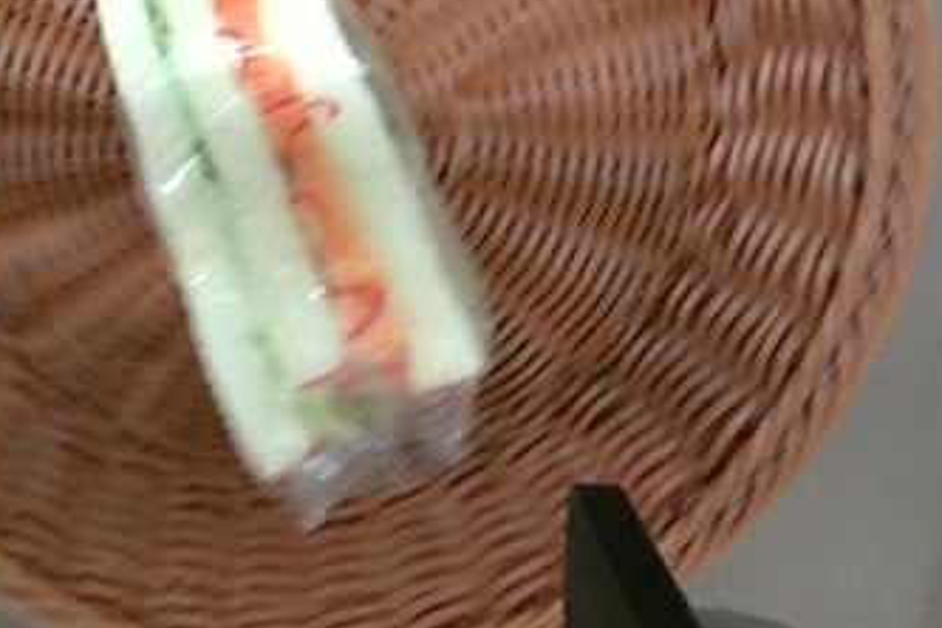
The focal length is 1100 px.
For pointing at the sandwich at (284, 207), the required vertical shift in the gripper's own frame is up.
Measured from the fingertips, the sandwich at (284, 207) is 6.5 cm away.
